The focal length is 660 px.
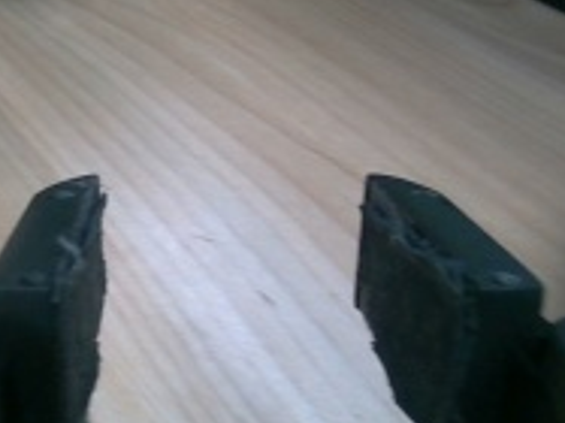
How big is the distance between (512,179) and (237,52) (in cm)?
9.7

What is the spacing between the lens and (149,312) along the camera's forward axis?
0.171 meters

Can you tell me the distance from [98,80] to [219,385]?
11.6cm

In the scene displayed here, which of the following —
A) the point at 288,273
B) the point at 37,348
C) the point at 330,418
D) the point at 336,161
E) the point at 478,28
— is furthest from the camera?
the point at 478,28

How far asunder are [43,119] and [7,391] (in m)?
0.158

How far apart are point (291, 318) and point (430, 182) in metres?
0.059

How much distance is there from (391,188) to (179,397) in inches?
3.41

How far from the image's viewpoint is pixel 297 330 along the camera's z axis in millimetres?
170

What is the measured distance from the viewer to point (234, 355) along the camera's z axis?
16.6 centimetres

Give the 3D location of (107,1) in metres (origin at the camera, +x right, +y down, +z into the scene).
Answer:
(-0.068, -0.081, 0.244)

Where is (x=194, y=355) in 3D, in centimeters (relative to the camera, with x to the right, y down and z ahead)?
(-2.2, 3.6, 16.5)

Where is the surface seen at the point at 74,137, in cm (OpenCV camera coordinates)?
(-6.7, -2.4, 20.5)

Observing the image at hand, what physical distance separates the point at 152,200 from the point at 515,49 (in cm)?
13.0

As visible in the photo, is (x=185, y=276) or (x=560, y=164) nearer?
(x=185, y=276)

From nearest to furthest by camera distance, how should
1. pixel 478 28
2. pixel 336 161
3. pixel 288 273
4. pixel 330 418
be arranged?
pixel 330 418 < pixel 288 273 < pixel 336 161 < pixel 478 28

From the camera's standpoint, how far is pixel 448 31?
0.767 feet

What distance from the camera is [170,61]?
225mm

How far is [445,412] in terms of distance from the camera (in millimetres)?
83

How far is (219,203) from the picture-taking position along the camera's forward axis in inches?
7.55

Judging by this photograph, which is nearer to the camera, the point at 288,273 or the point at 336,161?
the point at 288,273

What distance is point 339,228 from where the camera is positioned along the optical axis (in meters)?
0.188

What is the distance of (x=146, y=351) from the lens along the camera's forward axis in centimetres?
16.5

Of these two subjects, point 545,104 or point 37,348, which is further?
point 545,104
